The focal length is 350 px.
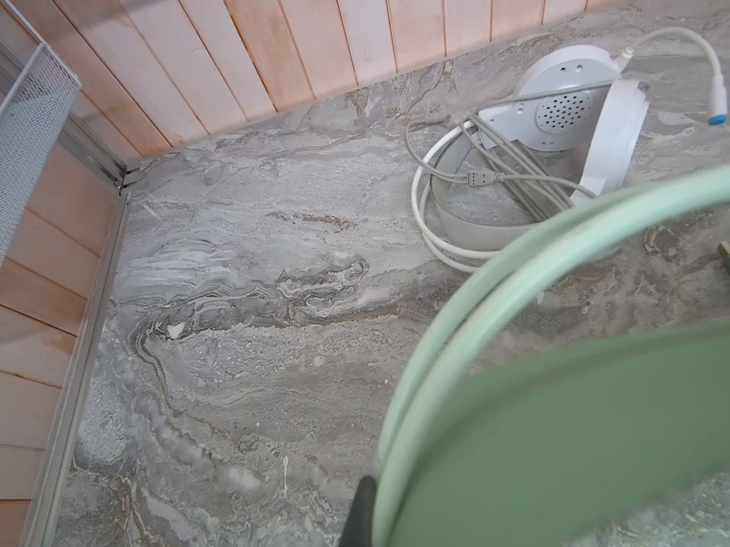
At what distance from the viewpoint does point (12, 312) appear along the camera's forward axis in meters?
0.44

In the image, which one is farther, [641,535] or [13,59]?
[13,59]

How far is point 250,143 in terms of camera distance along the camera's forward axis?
534mm

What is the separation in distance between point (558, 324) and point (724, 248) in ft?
0.51

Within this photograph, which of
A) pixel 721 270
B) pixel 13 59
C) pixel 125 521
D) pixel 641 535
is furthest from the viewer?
pixel 13 59

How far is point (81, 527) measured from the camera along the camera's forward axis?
0.32m

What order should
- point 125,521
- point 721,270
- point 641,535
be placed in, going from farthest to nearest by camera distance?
point 125,521
point 721,270
point 641,535

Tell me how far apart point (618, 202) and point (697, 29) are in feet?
1.89

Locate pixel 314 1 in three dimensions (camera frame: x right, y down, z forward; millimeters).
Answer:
(-64, -334, 487)

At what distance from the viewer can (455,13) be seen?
0.51m

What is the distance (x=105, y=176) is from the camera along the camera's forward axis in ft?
2.00

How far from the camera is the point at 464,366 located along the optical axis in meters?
0.07

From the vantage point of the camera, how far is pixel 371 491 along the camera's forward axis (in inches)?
3.29

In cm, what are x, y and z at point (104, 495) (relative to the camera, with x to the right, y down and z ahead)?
(-24.2, 19.5, 33.0)

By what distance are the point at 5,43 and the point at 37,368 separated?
37.2 cm

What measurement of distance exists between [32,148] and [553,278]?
482 millimetres

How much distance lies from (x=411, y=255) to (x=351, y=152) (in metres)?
0.18

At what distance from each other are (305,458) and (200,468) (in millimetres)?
101

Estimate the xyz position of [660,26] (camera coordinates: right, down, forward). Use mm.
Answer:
(378, -294, 441)

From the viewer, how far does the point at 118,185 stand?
61.3 cm

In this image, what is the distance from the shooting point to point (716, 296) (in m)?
0.27

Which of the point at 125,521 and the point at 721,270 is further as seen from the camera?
the point at 125,521
